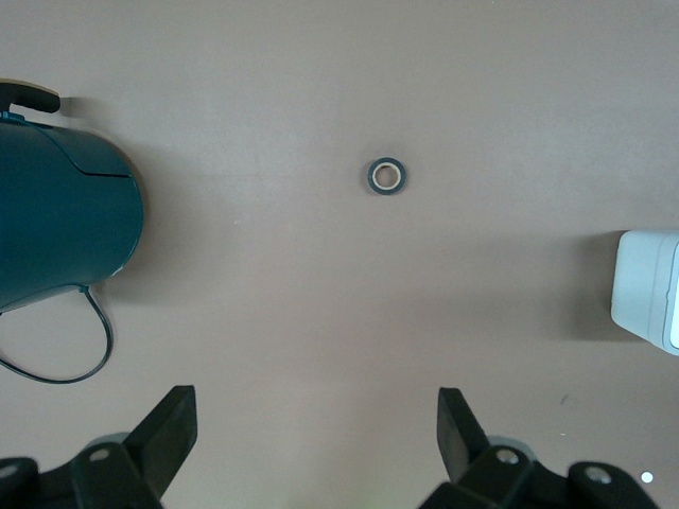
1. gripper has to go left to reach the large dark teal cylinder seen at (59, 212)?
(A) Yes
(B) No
(A) Yes
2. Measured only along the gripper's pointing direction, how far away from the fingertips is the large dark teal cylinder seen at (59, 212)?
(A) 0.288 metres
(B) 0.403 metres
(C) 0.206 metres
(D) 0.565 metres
(A) 0.288 metres
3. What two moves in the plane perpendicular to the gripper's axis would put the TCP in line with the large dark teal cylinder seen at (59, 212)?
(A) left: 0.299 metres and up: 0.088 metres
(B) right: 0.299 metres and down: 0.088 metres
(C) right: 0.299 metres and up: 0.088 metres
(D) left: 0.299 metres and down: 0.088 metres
(A) left: 0.299 metres and up: 0.088 metres
